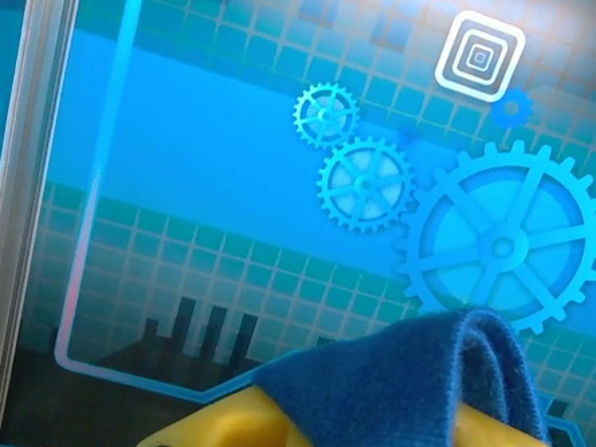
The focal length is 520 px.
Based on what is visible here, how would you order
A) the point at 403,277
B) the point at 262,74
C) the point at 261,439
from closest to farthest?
1. the point at 261,439
2. the point at 262,74
3. the point at 403,277

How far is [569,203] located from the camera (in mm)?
658

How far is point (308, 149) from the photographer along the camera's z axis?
646 millimetres

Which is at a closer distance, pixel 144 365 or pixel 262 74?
pixel 262 74

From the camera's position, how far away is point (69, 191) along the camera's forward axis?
0.668 meters

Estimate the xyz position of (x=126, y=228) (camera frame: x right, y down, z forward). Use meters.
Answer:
(-0.218, 0.006, 0.684)

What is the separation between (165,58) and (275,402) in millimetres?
598

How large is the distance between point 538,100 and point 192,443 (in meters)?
0.655

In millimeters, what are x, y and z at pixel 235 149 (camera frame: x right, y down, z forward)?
(-76, -91, 648)

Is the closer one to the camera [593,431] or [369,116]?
[369,116]

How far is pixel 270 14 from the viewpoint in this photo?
0.593m

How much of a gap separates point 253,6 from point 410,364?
1.919ft

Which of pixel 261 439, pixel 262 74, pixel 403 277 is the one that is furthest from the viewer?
pixel 403 277

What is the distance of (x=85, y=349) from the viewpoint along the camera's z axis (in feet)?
2.435

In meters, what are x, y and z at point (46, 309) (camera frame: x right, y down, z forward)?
(-0.335, 0.114, 0.723)

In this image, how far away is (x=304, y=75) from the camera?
0.616 meters

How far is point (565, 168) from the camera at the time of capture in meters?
0.643

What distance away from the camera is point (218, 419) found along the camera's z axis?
72 mm

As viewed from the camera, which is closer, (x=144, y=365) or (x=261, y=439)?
(x=261, y=439)

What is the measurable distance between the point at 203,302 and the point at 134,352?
124 millimetres

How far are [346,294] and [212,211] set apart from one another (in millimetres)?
210

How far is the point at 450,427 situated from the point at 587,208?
697mm

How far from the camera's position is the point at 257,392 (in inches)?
3.10
